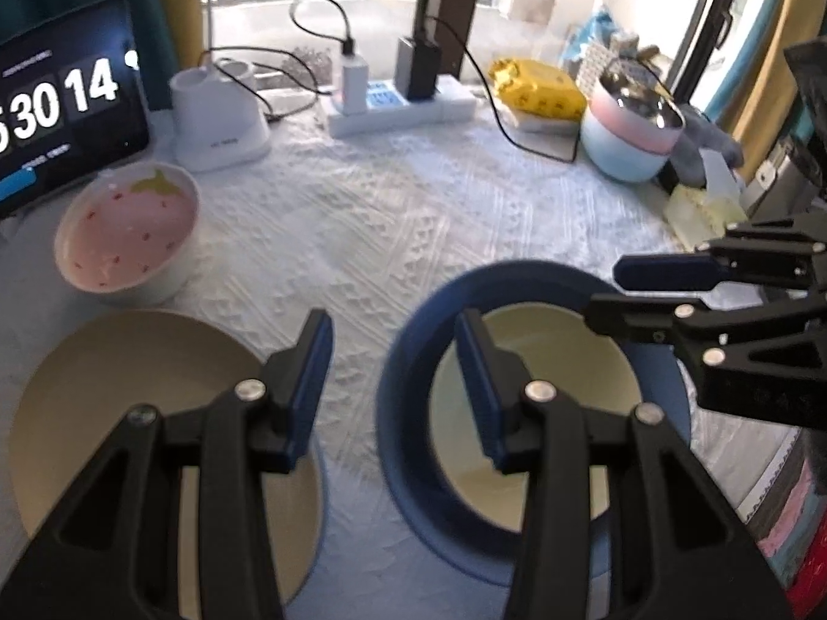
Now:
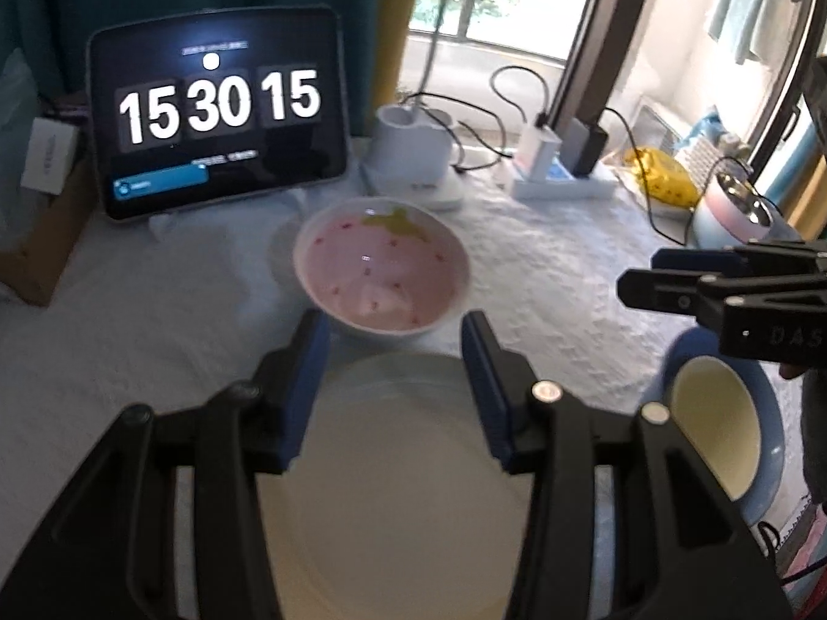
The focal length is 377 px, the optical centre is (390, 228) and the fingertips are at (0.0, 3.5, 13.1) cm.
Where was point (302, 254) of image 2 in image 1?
[67, 229]
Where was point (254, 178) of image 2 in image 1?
[74, 168]
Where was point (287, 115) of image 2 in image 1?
[90, 105]
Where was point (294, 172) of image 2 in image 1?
[106, 154]
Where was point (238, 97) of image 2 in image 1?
[48, 101]
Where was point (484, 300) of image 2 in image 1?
[262, 251]
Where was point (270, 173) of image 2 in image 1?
[86, 161]
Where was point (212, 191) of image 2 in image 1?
[44, 187]
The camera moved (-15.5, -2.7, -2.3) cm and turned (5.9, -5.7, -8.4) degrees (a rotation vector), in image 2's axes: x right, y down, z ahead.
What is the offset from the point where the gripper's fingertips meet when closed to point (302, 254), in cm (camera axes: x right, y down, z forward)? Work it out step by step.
In image 1: (67, 229)
Lens distortion: too large to triangulate
Depth by eye ≈ 24.3 cm
Right of the camera ≈ -5.8 cm
Down from the camera ≈ 1.8 cm
From the fingertips = (right, down, depth) - fingertips = (-5.8, 1.8, 24.3) - (0.0, 3.5, 13.1) = (-5.8, -1.7, 11.2) cm
Would closing now pinch that exact spot? no
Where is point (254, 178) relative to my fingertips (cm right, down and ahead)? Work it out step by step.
In image 1: (74, 168)
Lens distortion: too large to triangulate
Depth by eye ≈ 33.0 cm
Right of the camera ≈ -12.7 cm
Down from the camera ≈ -4.6 cm
From the fingertips = (right, down, depth) - fingertips = (-12.7, -4.6, 33.0) - (0.0, 3.5, 13.1) = (-12.7, -8.1, 19.9) cm
Would closing now pinch that exact spot? no
